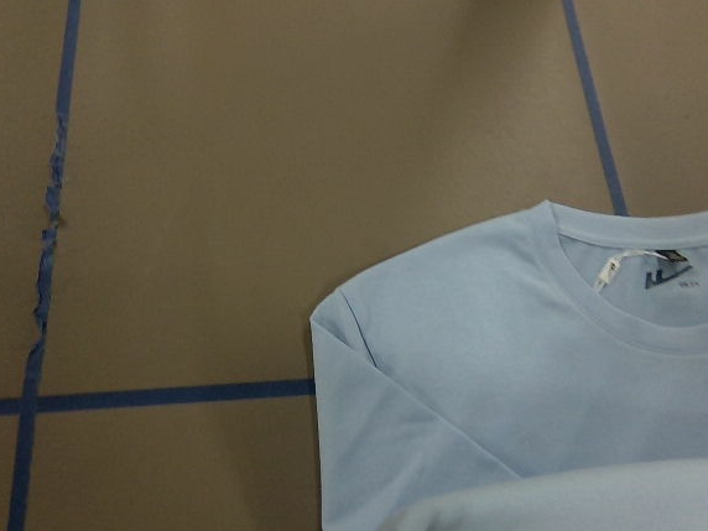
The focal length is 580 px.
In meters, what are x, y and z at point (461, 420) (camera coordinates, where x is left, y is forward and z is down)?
(-0.066, 0.356, 0.096)

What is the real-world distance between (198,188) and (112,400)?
150 millimetres

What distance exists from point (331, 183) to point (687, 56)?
0.31 metres

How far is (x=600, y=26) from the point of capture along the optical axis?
1.534ft

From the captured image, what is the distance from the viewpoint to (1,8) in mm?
445

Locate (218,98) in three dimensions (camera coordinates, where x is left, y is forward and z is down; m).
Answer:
(0.100, 0.427, -0.123)

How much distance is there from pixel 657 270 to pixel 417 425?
0.662 feet

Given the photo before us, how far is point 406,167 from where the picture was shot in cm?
41.6

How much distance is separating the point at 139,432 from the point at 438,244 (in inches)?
8.82

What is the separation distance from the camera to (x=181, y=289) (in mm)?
378

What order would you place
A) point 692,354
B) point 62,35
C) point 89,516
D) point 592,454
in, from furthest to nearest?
point 62,35 > point 692,354 > point 592,454 > point 89,516

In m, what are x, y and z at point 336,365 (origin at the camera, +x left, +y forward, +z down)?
(0.011, 0.360, 0.063)

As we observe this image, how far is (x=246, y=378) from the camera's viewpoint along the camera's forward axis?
14.20 inches

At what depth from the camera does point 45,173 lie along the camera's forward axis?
40.0 centimetres

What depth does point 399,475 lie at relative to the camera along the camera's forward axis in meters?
0.34

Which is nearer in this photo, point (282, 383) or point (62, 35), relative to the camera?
point (282, 383)

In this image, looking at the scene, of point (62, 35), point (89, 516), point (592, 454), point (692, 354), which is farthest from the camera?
point (62, 35)

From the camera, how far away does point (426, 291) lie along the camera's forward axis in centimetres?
38.2

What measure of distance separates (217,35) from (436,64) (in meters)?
0.17

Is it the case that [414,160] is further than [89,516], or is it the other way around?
[414,160]

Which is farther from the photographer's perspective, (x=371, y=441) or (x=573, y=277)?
(x=573, y=277)

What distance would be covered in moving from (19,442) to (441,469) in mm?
251

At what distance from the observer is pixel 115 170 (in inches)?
15.90
